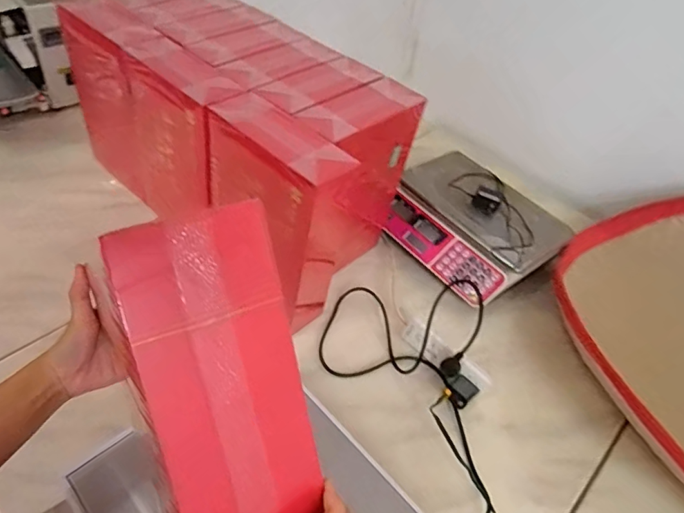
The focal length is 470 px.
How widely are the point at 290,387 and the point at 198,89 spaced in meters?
0.607

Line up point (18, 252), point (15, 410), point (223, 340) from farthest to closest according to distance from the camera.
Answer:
point (18, 252)
point (15, 410)
point (223, 340)

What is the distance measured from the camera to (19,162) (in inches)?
41.97

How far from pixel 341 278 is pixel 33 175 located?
77.7 cm

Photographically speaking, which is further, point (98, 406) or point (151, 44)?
point (151, 44)

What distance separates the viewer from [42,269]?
0.848m

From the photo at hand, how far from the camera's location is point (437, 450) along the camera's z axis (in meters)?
0.765

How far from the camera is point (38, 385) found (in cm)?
39.8

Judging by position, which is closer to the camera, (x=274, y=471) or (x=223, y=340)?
(x=223, y=340)

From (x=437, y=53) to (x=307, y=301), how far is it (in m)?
1.002

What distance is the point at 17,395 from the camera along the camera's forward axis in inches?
15.27

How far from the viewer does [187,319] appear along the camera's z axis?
0.249 metres

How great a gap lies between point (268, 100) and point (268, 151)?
0.417 feet

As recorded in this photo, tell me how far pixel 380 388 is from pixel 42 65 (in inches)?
44.82

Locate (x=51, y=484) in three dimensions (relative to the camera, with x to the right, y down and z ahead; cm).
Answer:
(-42.3, 33.1, 61.7)

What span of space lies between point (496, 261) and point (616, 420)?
13.81 inches

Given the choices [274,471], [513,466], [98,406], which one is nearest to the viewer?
[274,471]

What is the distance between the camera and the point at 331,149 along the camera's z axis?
68.1 centimetres

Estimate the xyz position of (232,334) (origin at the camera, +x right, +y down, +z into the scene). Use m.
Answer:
(-0.064, 0.045, 0.262)

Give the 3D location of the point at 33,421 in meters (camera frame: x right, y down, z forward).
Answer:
(-0.289, 0.154, 0.398)

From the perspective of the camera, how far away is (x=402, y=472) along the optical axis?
76.6 cm

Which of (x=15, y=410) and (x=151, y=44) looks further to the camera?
(x=151, y=44)

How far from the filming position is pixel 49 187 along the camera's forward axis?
3.363ft
